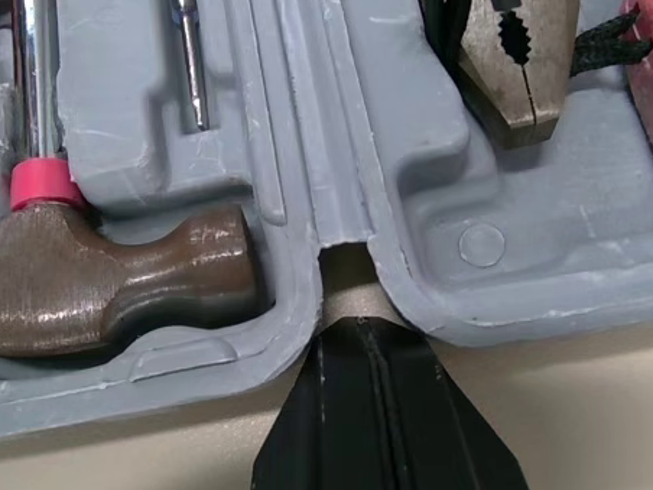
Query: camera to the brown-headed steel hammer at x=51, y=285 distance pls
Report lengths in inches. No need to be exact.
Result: 4
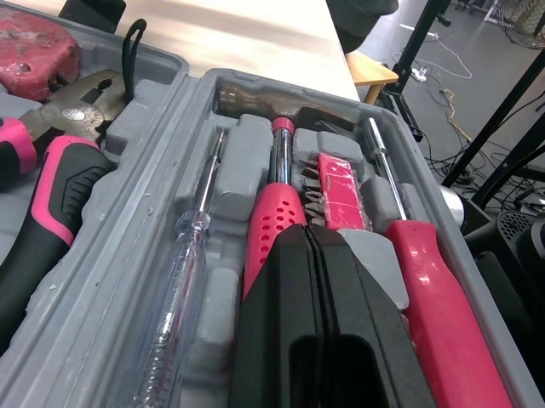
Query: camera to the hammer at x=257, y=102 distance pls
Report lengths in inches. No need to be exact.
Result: 7
